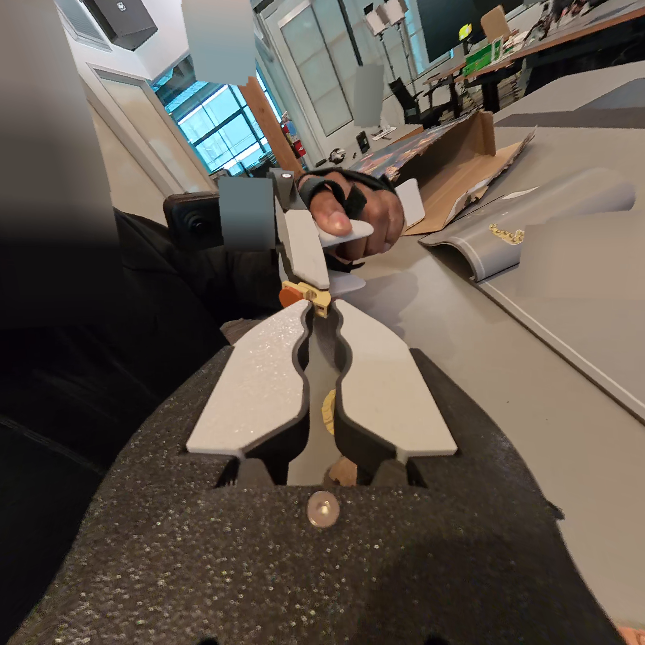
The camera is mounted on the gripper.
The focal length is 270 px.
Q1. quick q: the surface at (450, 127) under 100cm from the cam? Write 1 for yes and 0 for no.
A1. 1

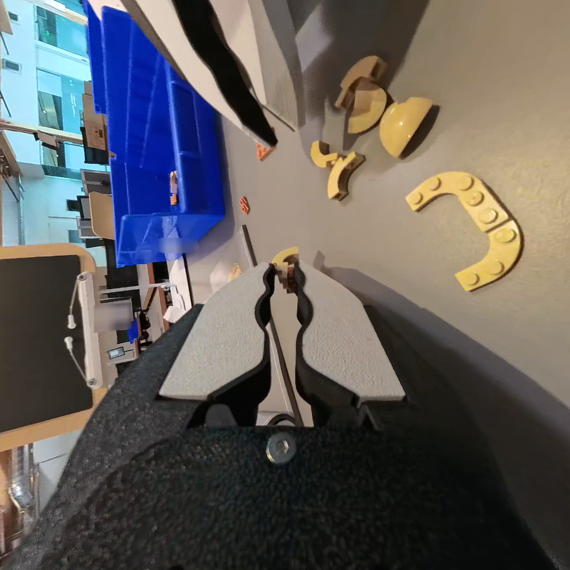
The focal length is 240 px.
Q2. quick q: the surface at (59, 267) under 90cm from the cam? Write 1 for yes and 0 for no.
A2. 1

